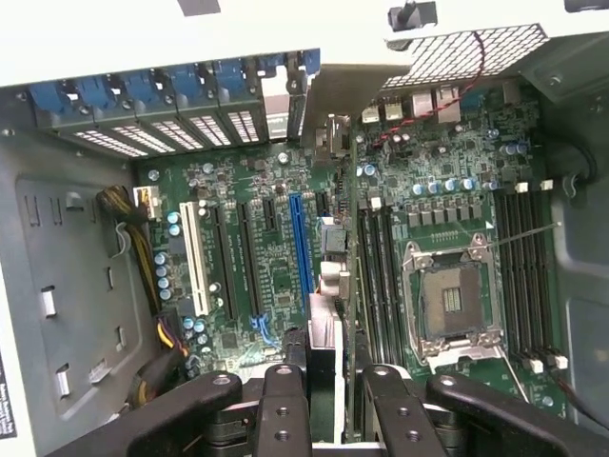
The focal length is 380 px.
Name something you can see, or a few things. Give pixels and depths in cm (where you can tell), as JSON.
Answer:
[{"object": "CPU socket", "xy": [447, 300], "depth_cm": 30.5}, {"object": "motherboard", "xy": [262, 276], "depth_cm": 29.7}, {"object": "gpu", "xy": [332, 287]}]

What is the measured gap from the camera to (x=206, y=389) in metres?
0.096

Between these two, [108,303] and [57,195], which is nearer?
[57,195]

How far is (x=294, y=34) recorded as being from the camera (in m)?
0.142

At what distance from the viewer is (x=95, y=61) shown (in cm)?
14.0

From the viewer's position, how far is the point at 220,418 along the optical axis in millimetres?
95

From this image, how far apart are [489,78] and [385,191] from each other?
0.355 feet

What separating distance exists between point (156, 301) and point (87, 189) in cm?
10.5

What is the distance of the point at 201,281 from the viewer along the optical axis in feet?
0.922

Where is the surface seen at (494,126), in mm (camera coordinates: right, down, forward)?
(155, -87, 301)

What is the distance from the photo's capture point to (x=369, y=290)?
0.983 feet

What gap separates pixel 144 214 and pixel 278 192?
0.101 meters

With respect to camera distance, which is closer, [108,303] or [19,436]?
[19,436]

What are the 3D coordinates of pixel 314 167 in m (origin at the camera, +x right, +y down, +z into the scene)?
(0.009, -0.052, 0.296)

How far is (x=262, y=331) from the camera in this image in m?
0.288

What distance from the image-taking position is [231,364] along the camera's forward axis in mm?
298

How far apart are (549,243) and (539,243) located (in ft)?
0.037

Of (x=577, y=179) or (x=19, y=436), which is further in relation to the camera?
(x=577, y=179)
